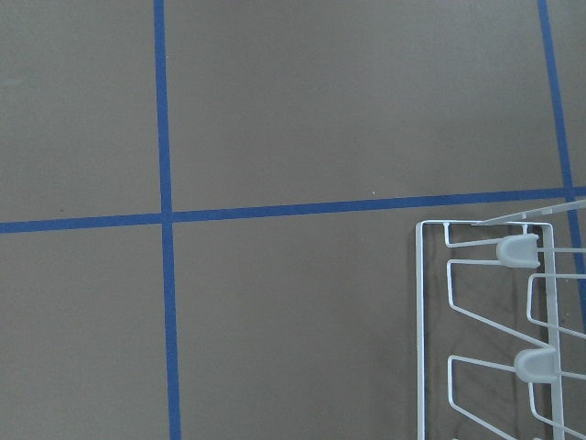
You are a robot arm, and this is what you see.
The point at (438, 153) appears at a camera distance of 432 mm.
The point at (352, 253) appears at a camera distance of 416 mm.
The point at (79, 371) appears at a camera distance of 393 mm.
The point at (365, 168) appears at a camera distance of 427 mm.
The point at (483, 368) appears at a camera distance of 410 mm.
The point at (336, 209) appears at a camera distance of 421 mm.
